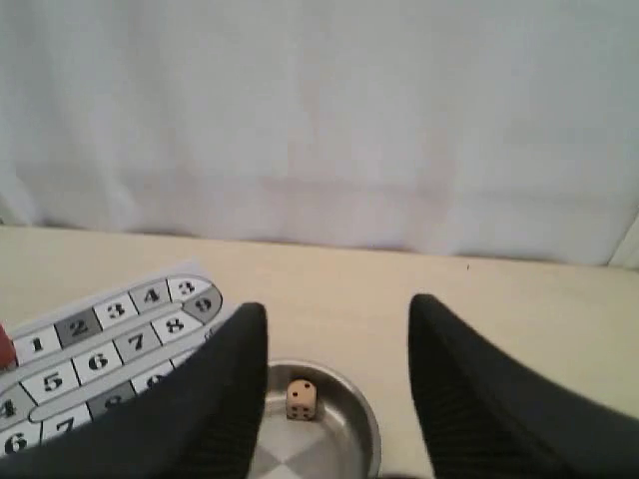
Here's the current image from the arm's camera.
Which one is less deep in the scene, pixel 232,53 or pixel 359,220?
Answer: pixel 232,53
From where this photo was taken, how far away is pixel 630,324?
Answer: 0.616 metres
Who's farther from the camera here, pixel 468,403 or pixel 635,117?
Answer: pixel 635,117
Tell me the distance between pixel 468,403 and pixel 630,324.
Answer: 0.658 metres
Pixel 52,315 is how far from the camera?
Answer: 0.625 metres
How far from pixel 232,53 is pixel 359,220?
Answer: 0.285 metres
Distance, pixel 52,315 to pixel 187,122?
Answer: 0.298 metres
